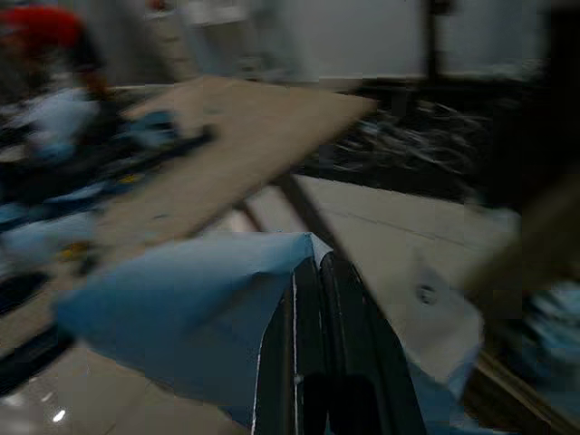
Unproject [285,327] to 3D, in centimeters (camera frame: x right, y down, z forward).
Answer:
(-0.1, 2.4, 7.7)

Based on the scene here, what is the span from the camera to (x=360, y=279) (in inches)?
3.60

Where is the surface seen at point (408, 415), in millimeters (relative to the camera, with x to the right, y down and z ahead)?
(21, 35, 64)

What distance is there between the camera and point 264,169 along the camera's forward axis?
1.728 ft

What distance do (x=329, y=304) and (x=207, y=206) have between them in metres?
0.422

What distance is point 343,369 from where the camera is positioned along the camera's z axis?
69 millimetres

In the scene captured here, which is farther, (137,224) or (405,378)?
(137,224)

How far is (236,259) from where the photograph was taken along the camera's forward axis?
11.3cm

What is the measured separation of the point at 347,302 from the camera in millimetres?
82

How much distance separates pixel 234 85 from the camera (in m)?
0.902

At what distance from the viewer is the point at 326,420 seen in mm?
68

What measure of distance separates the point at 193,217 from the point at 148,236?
6.1cm

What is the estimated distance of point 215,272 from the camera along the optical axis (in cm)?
11.2

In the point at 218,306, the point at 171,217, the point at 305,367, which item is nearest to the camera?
the point at 305,367

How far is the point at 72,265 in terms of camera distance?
445mm

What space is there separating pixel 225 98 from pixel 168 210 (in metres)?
0.436

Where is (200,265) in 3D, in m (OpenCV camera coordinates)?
(-0.028, 0.016, 0.117)

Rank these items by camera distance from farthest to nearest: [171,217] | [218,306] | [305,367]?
[171,217], [218,306], [305,367]

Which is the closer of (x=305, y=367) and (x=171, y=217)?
(x=305, y=367)
